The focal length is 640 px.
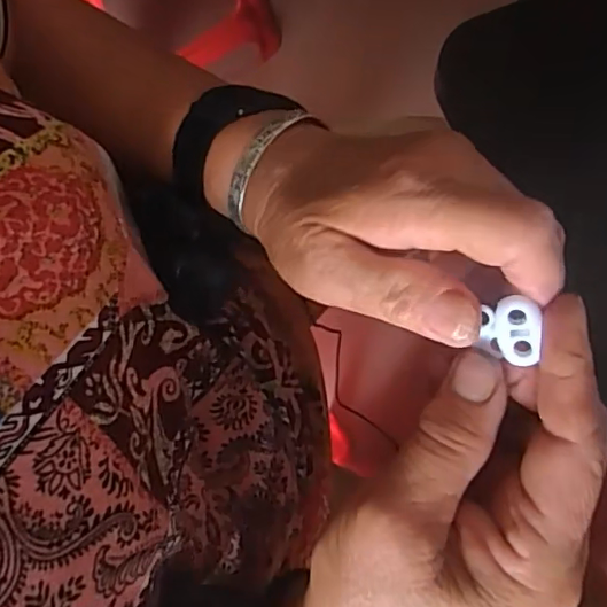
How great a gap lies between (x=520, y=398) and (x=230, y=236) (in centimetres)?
13.4

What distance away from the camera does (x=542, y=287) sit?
197mm

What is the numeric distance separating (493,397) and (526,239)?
52 millimetres

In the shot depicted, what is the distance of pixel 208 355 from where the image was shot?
0.978 feet

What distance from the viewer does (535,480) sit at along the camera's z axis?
0.190 metres

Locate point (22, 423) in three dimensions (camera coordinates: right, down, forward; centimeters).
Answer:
(-8.1, 3.4, 19.2)

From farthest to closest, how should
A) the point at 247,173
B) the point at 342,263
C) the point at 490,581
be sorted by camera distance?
1. the point at 247,173
2. the point at 342,263
3. the point at 490,581

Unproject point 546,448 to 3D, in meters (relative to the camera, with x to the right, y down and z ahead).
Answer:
(0.071, 0.041, 0.191)

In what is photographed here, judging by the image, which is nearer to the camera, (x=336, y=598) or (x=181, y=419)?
(x=336, y=598)

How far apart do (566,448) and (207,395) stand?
0.163 metres

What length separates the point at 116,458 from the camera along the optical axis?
0.215m

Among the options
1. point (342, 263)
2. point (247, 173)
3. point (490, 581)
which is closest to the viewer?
point (490, 581)

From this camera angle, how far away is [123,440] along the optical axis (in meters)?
0.221

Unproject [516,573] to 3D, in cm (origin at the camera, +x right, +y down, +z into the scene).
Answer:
(6.0, 7.4, 18.8)

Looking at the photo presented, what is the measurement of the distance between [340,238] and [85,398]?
97 mm

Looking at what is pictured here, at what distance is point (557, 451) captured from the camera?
18.9 centimetres

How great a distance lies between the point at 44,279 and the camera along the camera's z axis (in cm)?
20.4

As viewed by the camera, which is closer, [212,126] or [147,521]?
[147,521]

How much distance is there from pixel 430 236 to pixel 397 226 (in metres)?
0.011

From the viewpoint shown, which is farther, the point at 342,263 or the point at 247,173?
the point at 247,173

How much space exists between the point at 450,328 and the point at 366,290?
0.029m

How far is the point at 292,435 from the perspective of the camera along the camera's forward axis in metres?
0.339

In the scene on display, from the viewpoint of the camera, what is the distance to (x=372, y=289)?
208 mm
